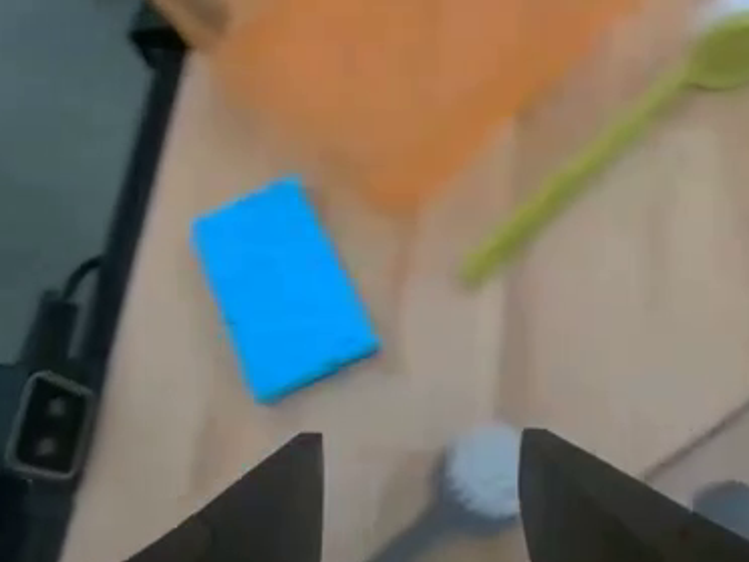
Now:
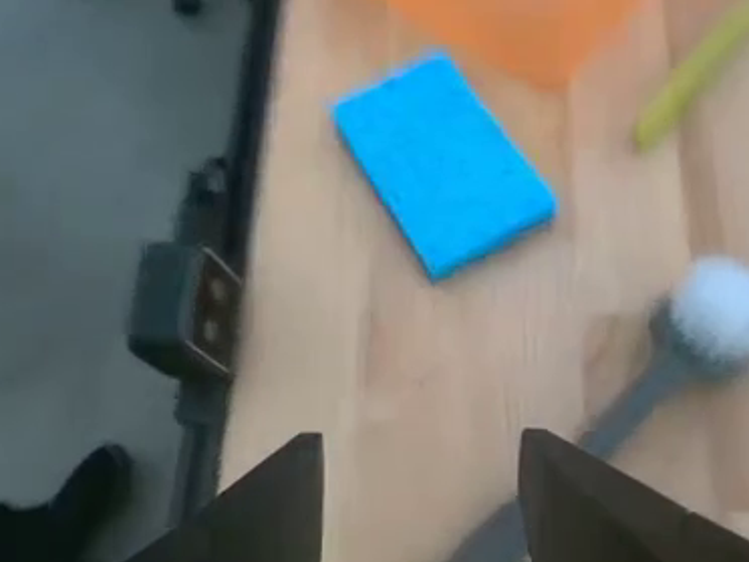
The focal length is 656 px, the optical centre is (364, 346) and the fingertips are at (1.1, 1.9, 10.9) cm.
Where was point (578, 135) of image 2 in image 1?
[417, 267]
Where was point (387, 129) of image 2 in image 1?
[236, 252]
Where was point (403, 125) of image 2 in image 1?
[251, 250]
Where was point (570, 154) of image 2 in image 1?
[405, 286]
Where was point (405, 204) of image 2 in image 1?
[243, 331]
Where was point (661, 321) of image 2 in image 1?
[438, 476]
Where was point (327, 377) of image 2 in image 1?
[162, 485]
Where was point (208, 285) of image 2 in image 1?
[45, 405]
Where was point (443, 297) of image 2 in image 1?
[278, 416]
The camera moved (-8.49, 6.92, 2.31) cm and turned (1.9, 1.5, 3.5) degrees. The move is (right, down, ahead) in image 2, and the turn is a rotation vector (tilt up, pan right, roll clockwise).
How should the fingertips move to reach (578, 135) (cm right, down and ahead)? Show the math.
Same point in image 1: (417, 267)
Lens distortion: small
Without the rotation = (417, 267) rotated by (-1.9, -1.5, -3.5) degrees = (395, 287)
Disparity in x = 395 − 578 = -183 px
Pixels from centre = 395 − 364 = 31 px
Depth = (focal length × move right − pixels from centre × move ahead) ÷ disparity = (656 × (-8.49) − 31 × 2.31) ÷ (-183) = (-5569.44 − 71.61) ÷ (-183) = -5641.05 ÷ (-183) = 30.8 cm
Right of the camera = (x − centre x) × depth ÷ focal length = (578 − 364) × 30.8 ÷ 656 = 10.0 cm
Down from the camera = (y − centre y) × depth ÷ focal length = (135 − 346) × 30.8 ÷ 656 = -9.9 cm
From the fingertips = (right, down, depth) − fingertips = (10.0, -9.9, 30.8) − (1.1, 1.9, 10.9) = (8.9, -11.8, 19.9) cm
If I closed now, would that point be between the fingertips? no
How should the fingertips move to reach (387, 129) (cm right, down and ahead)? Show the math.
Same point in image 1: (236, 252)
Lens distortion: small
Without the rotation = (236, 252) rotated by (-1.9, -1.5, -3.5) degrees = (214, 282)
Disparity in x = 214 − 387 = -173 px
Pixels from centre = 214 − 364 = -150 px
Depth = (focal length × move right − pixels from centre × move ahead) ÷ disparity = (656 × (-8.49) − (-150) × 2.31) ÷ (-173) = (-5569.44 − (-346.5)) ÷ (-173) = -5222.94 ÷ (-173) = 30.2 cm
Right of the camera = (x − centre x) × depth ÷ focal length = (387 − 364) × 30.2 ÷ 656 = 1.1 cm
Down from the camera = (y − centre y) × depth ÷ focal length = (129 − 346) × 30.2 ÷ 656 = -10.0 cm
From the fingertips = (right, down, depth) − fingertips = (1.1, -10.0, 30.2) − (1.1, 1.9, 10.9) = (0.0, -11.9, 19.3) cm
If I closed now, would that point be between the fingertips? no
